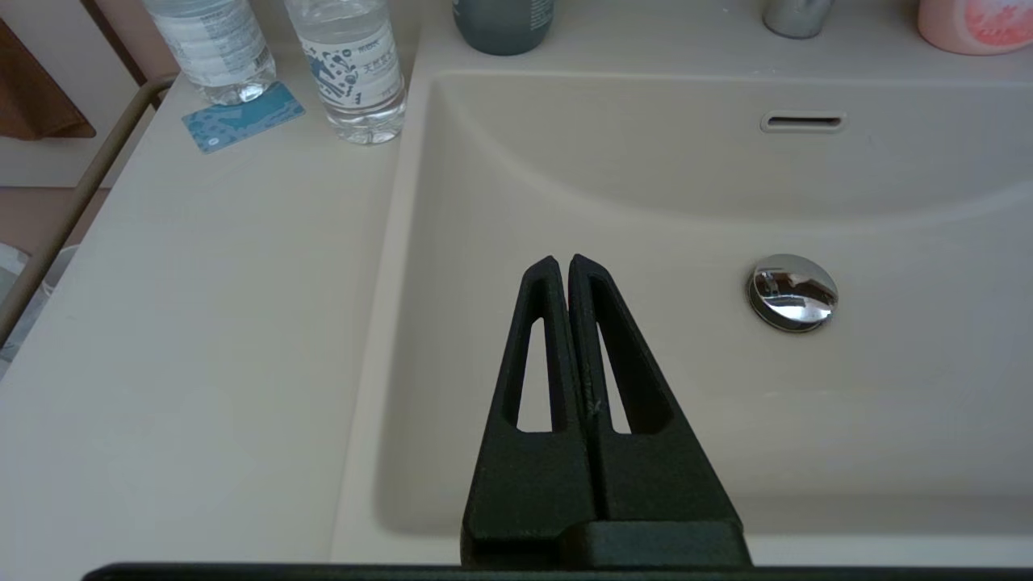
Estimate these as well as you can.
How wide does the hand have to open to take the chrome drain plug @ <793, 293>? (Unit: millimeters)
Approximately 69 mm
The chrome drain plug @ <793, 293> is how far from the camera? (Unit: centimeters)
Approximately 41.7 cm
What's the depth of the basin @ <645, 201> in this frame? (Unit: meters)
Approximately 0.459 m
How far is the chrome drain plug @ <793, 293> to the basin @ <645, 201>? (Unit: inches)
Approximately 5.6 in
